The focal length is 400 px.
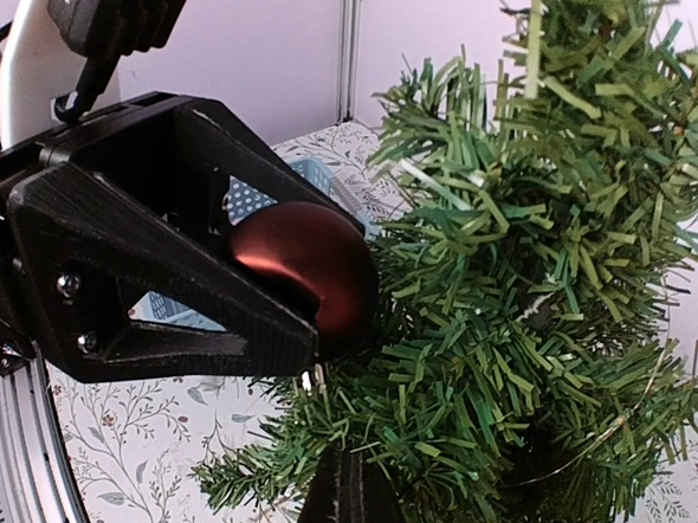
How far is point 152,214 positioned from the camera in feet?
0.278

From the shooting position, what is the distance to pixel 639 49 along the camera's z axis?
6.3cm

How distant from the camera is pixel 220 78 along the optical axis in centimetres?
67.0

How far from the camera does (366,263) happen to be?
4.18 inches

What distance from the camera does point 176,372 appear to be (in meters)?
0.096

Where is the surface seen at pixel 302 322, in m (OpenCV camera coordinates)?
(-0.010, 0.014, 0.089)

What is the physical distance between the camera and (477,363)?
0.364 feet

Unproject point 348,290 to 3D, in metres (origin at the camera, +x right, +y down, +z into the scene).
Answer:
(0.000, 0.007, 0.100)

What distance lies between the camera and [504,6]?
469 millimetres

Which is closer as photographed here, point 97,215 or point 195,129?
point 97,215

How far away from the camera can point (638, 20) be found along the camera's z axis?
61 millimetres

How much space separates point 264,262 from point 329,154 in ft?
2.264

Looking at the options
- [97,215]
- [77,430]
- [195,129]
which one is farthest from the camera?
[77,430]

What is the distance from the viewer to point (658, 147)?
0.073 meters

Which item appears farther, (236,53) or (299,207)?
(236,53)

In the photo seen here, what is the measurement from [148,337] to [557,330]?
4.77 inches

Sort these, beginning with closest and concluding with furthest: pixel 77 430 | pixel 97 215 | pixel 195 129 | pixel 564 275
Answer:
pixel 97 215
pixel 564 275
pixel 195 129
pixel 77 430

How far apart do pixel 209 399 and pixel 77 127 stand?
0.384 meters

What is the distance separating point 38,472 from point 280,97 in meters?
0.772

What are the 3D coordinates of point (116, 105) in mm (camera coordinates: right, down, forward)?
(-84, -56, 121)

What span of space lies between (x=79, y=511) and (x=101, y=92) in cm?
43.9
